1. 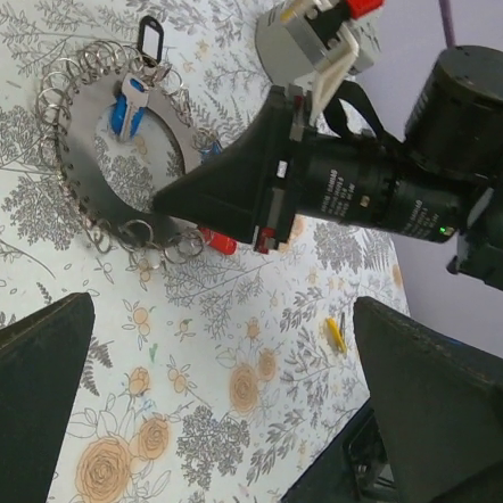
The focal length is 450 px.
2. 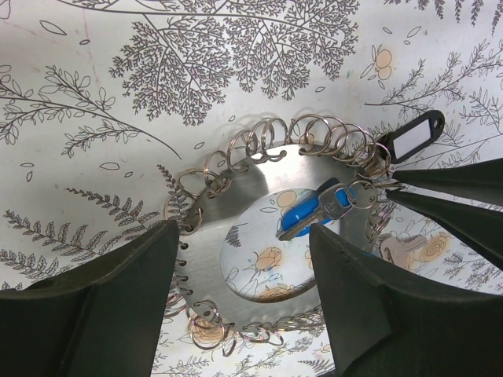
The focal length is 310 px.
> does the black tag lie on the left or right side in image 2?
Right
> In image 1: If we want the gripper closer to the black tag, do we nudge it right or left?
Left
